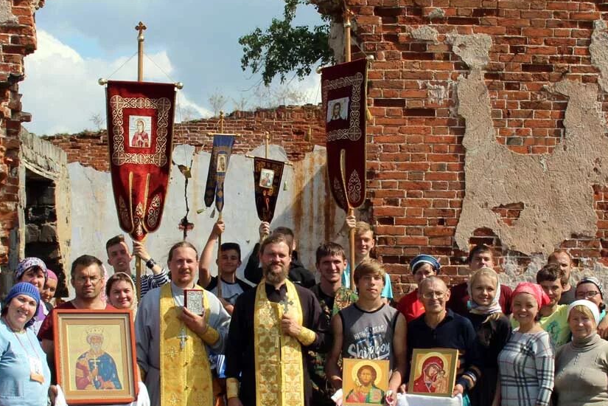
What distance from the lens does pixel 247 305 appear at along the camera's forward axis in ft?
20.1

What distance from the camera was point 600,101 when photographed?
848 cm

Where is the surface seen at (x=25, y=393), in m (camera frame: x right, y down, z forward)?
(-1.44, 0.98, 5.49)

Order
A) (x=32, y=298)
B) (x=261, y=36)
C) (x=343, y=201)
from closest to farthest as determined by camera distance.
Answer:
(x=32, y=298), (x=343, y=201), (x=261, y=36)

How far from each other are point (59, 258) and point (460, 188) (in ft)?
26.7

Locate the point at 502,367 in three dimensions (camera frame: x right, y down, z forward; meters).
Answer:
(1.11, 0.91, 5.85)

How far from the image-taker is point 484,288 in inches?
240

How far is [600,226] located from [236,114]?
36.1ft

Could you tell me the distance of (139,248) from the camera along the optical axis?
23.9 ft

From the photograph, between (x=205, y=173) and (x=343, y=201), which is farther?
(x=205, y=173)

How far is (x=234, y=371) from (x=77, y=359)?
2.96 ft

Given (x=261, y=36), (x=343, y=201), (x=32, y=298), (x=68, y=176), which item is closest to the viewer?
(x=32, y=298)

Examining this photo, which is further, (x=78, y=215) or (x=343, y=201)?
(x=78, y=215)

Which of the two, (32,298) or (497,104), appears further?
(497,104)

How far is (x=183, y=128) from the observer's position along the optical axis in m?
18.9

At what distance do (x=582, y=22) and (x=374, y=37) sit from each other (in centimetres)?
168

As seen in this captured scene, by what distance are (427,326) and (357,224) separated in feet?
5.99

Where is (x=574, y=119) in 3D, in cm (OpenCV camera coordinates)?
(215, -66, 847)

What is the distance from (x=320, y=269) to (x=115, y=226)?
13.0m

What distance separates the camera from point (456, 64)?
332 inches

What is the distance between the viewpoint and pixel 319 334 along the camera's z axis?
628 cm

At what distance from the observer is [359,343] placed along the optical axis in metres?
6.04

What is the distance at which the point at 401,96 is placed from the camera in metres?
8.40
